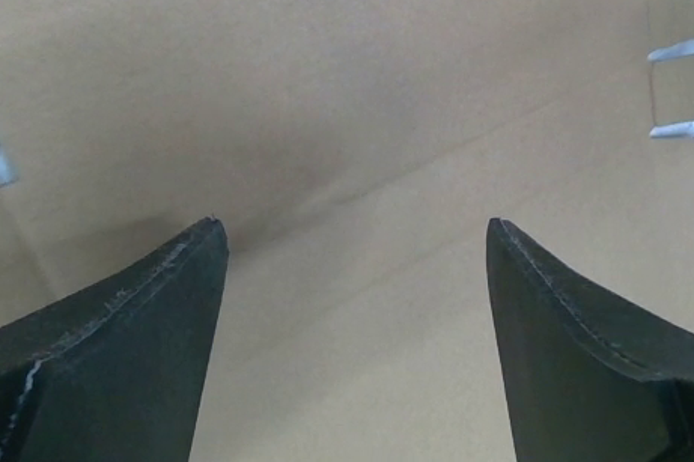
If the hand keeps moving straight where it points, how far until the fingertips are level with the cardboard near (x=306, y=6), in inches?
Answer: about 2.0 inches
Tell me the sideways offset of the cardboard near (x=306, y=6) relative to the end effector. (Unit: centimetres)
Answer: left 1.2 centimetres
